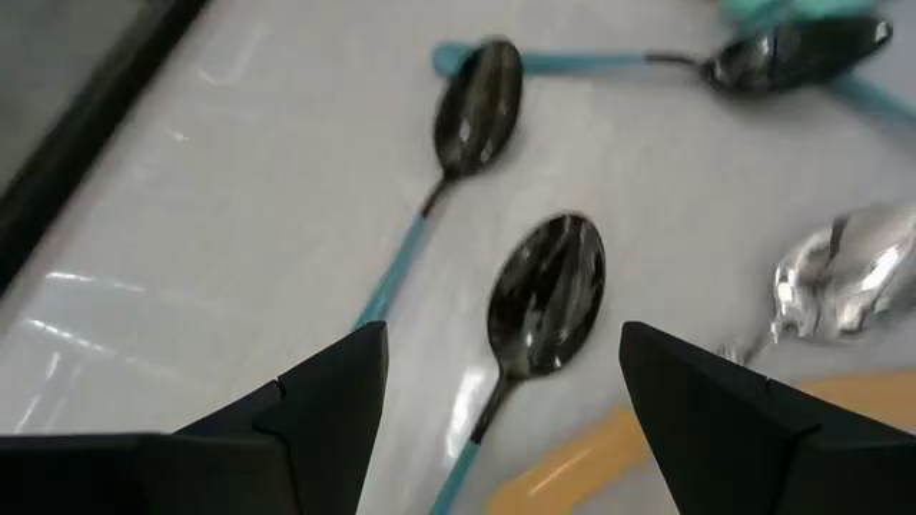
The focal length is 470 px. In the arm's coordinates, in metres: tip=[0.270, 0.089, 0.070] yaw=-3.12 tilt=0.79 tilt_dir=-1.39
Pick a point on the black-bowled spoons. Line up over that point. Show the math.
Black-bowled spoons: pixel (544, 292)
Spot straight below the gripper: (522, 391)
Gap right in the image ~ 0.011 m
Gap up in the image ~ 0.034 m
Image right, in the arm's axes = (cos(yaw), sin(yaw)) = (cos(-3.12), sin(-3.12)) = (-1.000, -0.022)
Image up, in the arm's axes = (-sin(yaw), cos(yaw)) = (0.022, -1.000)
Move = gap right * image right + gap up * image up = 0.011 * (-1.000, -0.022) + 0.034 * (0.022, -1.000) = (-0.010, -0.034) m
Target = tip + move = (0.270, 0.089) + (-0.010, -0.034) = (0.260, 0.055) m
Distance to move = sqrt((-0.010)**2 + (-0.034)**2) = 0.035 m
Lined up already (within 0.02 m)? 0.035 >= 0.02, so no
